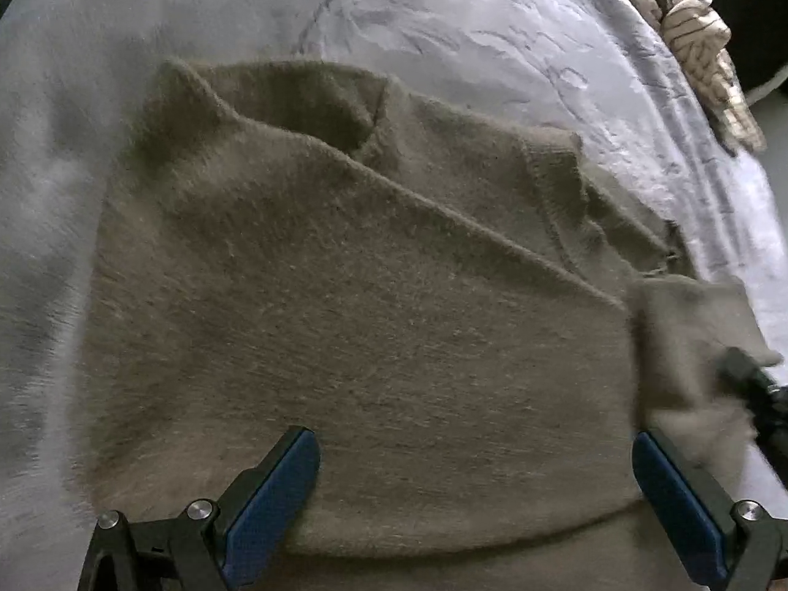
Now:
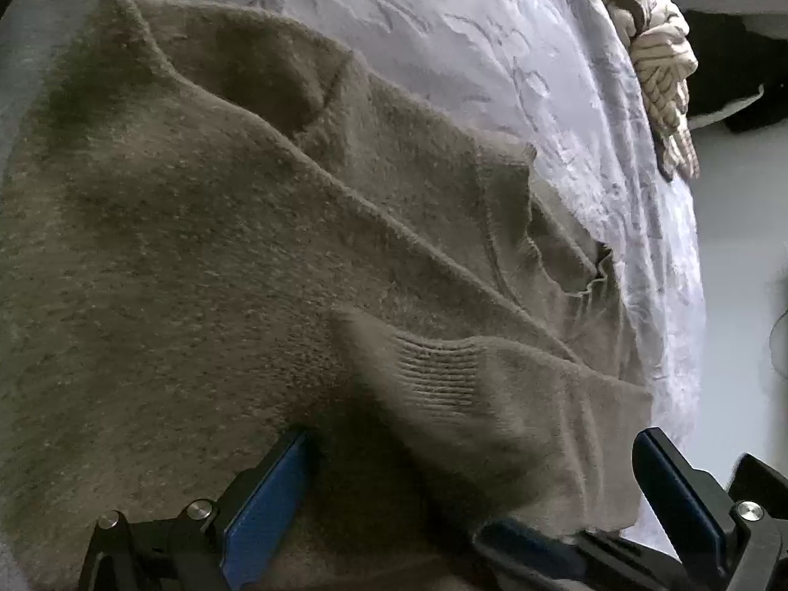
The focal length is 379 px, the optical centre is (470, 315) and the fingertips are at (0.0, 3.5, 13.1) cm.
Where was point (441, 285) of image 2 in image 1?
[507, 265]
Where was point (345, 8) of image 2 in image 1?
[374, 43]
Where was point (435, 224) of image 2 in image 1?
[495, 214]
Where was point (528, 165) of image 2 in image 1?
[575, 151]
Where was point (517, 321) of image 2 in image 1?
[589, 297]
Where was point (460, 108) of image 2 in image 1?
[502, 111]
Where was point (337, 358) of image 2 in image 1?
[412, 334]
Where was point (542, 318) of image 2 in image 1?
[616, 294]
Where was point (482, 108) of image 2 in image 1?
[523, 108]
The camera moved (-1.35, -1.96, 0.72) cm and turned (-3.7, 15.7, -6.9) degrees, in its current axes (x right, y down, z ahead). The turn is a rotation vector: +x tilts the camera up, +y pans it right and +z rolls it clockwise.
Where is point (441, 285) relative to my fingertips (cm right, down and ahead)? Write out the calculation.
Same point in image 1: (507, 265)
Lens distortion: small
With the camera's turn undone = (507, 265) rotated by (3.7, -15.7, 6.9) degrees = (410, 238)
Shift in y = 238 − 285 = -47 px
Pixels from centre = 238 − 315 = -77 px
Depth = (focal length × move down − pixels from centre × move ahead) ÷ shift = (379 × (-1.96) − (-77) × 0.72) ÷ (-47) = (-742.84 − (-55.44)) ÷ (-47) = -687.4 ÷ (-47) = 14.6 cm
Right of the camera = (x − centre x) × depth ÷ focal length = (441 − 470) × 14.6 ÷ 379 = -1.1 cm
Down from the camera = (y − centre y) × depth ÷ focal length = (285 − 315) × 14.6 ÷ 379 = -1.2 cm
From the fingertips = (right, down, depth) − fingertips = (-1.1, -1.2, 14.6) − (0.0, 3.5, 13.1) = (-1.1, -4.7, 1.5) cm
Between the fingers? no
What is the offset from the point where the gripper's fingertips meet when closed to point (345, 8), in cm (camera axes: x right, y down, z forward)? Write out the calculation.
Same point in image 1: (374, 43)
Lens distortion: too large to triangulate
Depth ≈ 11.6 cm
Right of the camera ≈ -5.4 cm
Down from the camera ≈ -13.2 cm
From the fingertips = (right, down, depth) − fingertips = (-5.4, -13.2, 11.6) − (0.0, 3.5, 13.1) = (-5.4, -16.7, -1.5) cm
Between the fingers? no
